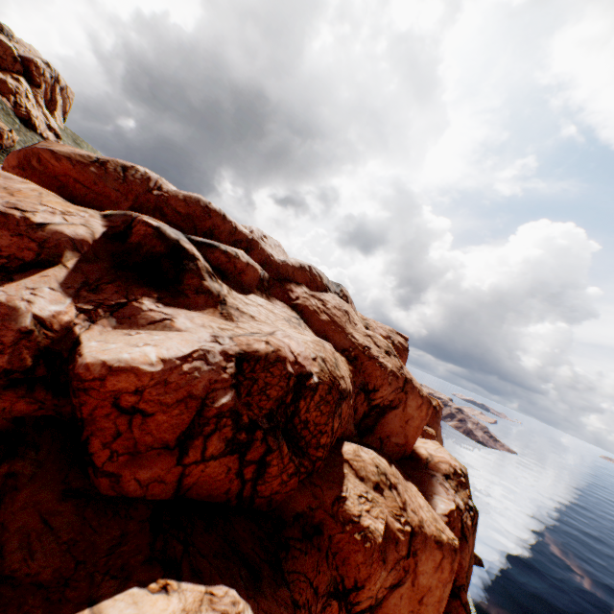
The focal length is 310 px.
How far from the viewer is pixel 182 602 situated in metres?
10.2

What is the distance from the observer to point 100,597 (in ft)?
31.9

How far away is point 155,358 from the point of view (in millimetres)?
14125

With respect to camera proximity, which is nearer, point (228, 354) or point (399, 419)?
point (228, 354)

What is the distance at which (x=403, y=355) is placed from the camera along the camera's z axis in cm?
4422

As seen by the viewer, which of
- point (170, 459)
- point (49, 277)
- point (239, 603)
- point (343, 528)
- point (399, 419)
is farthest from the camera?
point (399, 419)

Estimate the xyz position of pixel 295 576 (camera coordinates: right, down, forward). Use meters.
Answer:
(-0.59, 13.20, 15.05)

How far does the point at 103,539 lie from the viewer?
37.6 feet

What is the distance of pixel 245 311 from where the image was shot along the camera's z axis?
22.6m

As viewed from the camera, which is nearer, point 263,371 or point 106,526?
point 106,526

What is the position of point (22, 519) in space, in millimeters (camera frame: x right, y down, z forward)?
(-10026, 7490, 10820)

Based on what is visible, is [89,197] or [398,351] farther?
[398,351]

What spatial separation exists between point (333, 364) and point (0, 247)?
20.3m

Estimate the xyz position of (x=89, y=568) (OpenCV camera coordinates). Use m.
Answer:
(-7.42, 8.93, 10.48)

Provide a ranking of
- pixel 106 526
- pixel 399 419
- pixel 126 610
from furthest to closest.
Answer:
pixel 399 419 → pixel 106 526 → pixel 126 610

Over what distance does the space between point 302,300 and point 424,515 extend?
20.7m

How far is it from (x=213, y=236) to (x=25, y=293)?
50.8 ft

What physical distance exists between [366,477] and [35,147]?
3695cm

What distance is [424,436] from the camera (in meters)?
50.9

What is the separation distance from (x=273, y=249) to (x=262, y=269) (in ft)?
37.8

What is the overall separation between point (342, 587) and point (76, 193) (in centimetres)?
3345

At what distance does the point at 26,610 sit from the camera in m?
9.02

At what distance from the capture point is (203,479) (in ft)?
48.5
